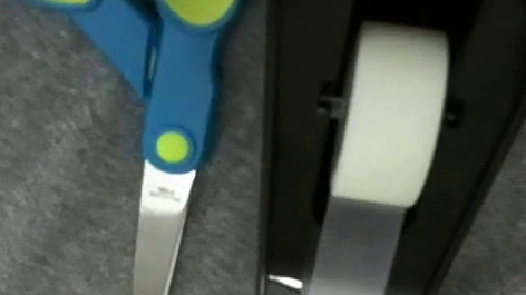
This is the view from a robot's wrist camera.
### wondering how long the small white roll seen at (401,52) is
Roughly is fine. Say it as you would aloud.
Four centimetres.

### Jaw opening for the small white roll seen at (401,52)? Roughly is fine. Say it as you would aloud.
Two centimetres.

### What's the depth of the small white roll seen at (401,52) in this frame? Roughly is fine. Say it as you would aloud.
Eighteen centimetres.

